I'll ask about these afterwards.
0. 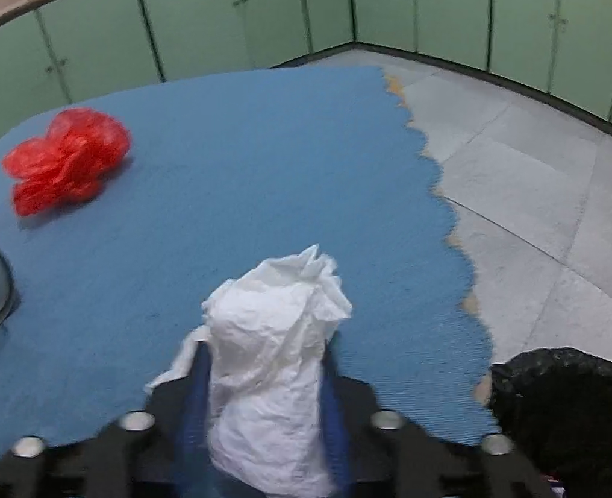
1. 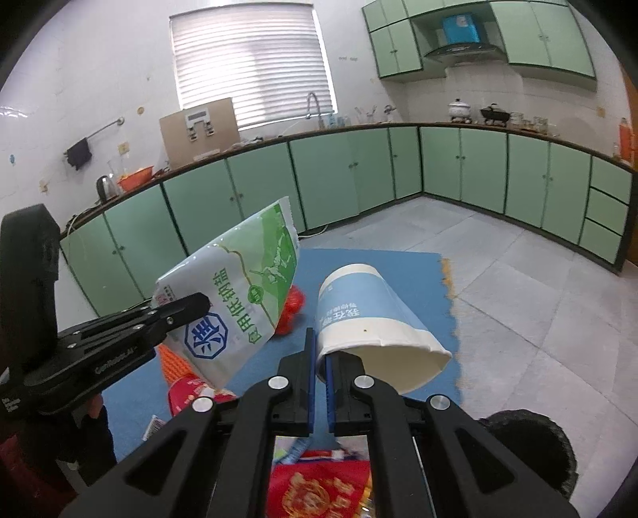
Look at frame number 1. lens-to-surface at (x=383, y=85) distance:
210.9 centimeters
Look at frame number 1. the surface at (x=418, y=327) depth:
11.6 centimeters
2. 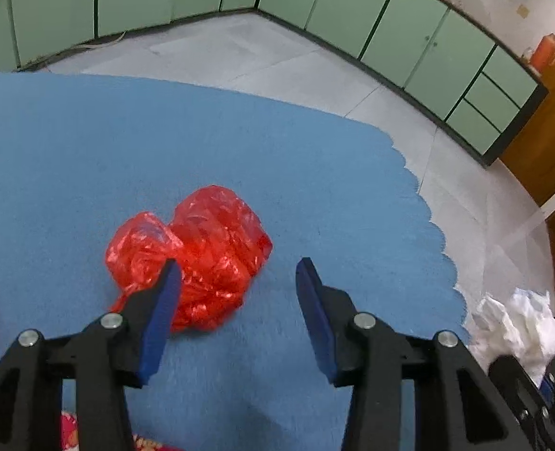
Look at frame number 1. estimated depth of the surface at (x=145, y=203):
116.2 centimeters
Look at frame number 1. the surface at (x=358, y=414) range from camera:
6.9 centimeters
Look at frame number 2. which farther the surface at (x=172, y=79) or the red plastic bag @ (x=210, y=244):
the surface at (x=172, y=79)
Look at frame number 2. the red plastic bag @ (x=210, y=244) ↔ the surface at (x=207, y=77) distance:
123.6 centimeters
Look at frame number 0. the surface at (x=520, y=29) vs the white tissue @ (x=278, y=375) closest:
the white tissue @ (x=278, y=375)
